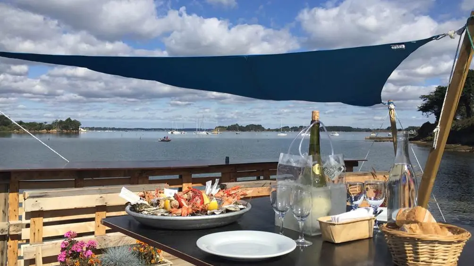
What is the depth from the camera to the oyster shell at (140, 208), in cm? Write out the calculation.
Edge pixels: (130, 208), (151, 207)
True size parallel to the image plane ≈ 9.1 cm
Apparent size = √((151 − 130)² + (208 − 207)²) = 21 px
Focal length ≈ 400 px
Distance = focal length × true size / apparent size = 400 × 9.1 / 21 = 173.3 cm
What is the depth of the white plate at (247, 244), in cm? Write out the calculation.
Edge pixels: (196, 245), (297, 245)
True size parallel to the image plane ≈ 33.5 cm
Apparent size = 297 − 196 = 101 px
Distance = focal length × true size / apparent size = 400 × 33.5 / 101 = 132.7 cm
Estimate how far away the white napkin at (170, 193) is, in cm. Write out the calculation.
Edge pixels: (163, 190), (177, 192)
True size parallel to the image plane ≈ 6.7 cm
Apparent size = √((177 − 163)² + (192 − 190)²) = 14 px
Distance = focal length × true size / apparent size = 400 × 6.7 / 14 = 191.4 cm
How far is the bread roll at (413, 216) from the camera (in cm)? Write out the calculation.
Edge pixels: (395, 219), (432, 215)
True size parallel to the image plane ≈ 11.3 cm
Apparent size = √((432 − 395)² + (219 − 215)²) = 37 px
Distance = focal length × true size / apparent size = 400 × 11.3 / 37 = 122.2 cm
